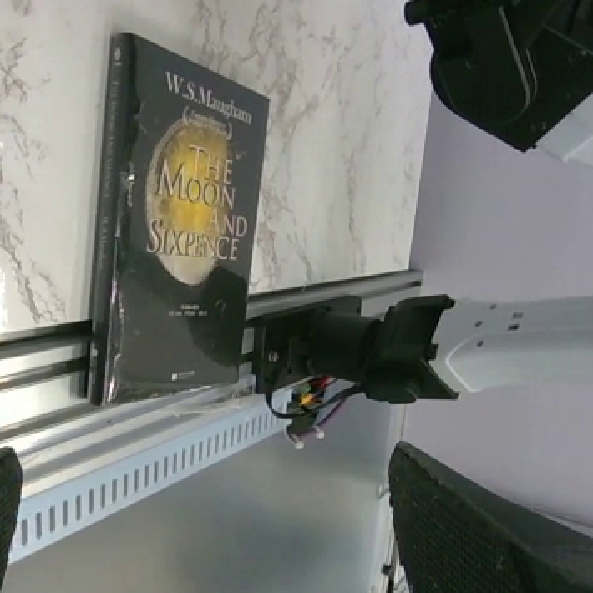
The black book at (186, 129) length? ~21 cm
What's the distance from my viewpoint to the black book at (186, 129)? ~41 cm
